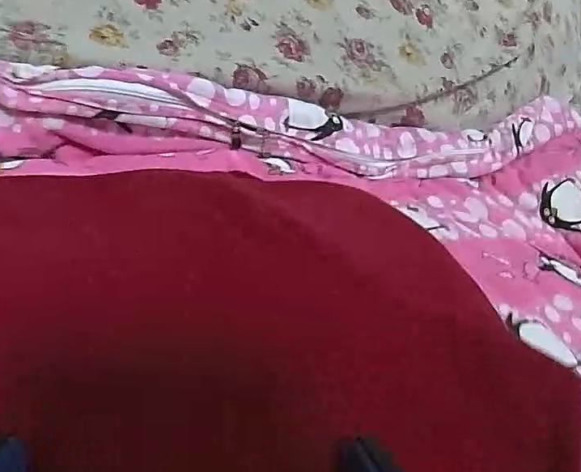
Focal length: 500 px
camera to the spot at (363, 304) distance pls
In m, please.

0.157 m.

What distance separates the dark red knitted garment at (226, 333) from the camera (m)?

0.138 m.

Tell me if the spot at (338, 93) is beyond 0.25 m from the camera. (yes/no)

Yes.

